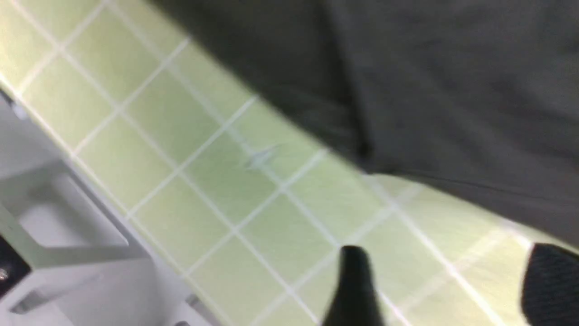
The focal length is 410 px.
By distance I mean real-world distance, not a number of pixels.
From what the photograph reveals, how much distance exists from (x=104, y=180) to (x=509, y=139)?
220mm

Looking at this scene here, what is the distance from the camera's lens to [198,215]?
0.764ft

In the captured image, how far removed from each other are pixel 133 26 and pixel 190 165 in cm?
8.0

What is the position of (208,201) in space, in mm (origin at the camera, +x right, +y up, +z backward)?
(-50, -17, -231)

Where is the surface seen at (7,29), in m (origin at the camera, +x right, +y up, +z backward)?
(-0.161, 0.078, -0.227)

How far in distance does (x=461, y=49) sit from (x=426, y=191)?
7.4 centimetres

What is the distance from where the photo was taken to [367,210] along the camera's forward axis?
0.224 m

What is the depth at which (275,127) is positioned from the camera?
0.221 metres

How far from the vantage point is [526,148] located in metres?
0.209

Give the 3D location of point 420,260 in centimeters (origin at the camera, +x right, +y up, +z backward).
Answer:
(6.7, -4.9, -22.6)

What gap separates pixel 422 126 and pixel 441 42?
0.139 ft

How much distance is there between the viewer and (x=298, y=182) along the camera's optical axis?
225mm

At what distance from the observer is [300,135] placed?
0.220 m

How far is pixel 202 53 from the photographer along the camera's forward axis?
0.219 meters

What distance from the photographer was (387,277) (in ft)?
0.753

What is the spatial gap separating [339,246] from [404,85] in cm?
9.3

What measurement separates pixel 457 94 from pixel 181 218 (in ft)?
0.536

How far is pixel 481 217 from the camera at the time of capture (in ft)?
0.719
